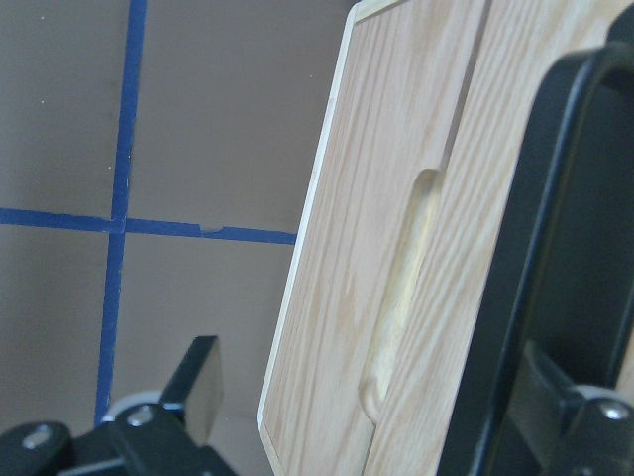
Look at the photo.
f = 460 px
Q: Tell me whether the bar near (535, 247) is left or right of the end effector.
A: right
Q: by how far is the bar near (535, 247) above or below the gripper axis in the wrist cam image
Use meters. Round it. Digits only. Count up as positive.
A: 0.04
